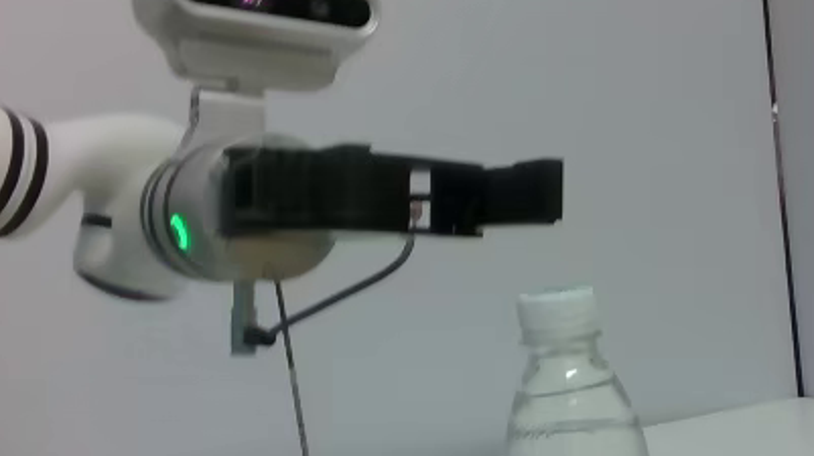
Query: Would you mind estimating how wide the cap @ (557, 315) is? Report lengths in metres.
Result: 0.020 m
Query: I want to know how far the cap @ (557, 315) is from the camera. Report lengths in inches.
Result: 18.8 in
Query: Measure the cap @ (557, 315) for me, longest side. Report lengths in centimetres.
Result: 3.1 cm
